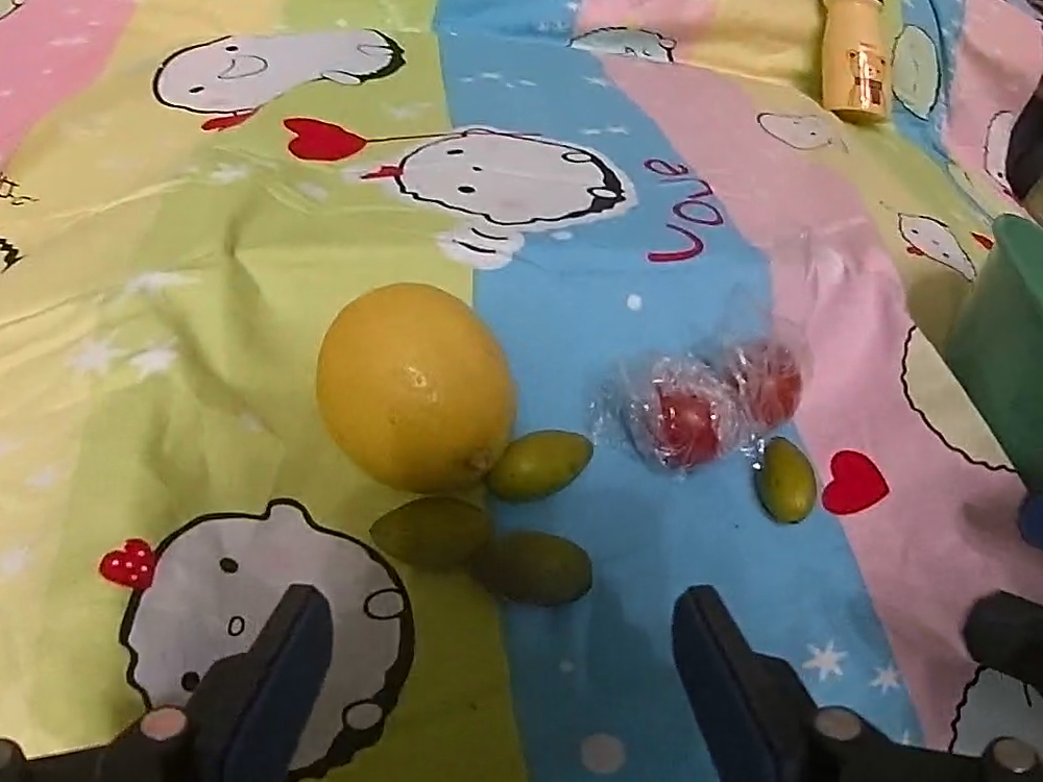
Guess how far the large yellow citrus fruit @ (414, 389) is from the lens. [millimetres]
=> Approximately 155 mm.
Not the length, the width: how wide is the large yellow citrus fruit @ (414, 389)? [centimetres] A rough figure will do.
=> Approximately 6 cm.
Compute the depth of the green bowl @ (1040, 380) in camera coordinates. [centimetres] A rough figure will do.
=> Approximately 17 cm.
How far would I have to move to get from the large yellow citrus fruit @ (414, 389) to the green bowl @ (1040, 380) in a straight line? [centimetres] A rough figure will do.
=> Approximately 22 cm.
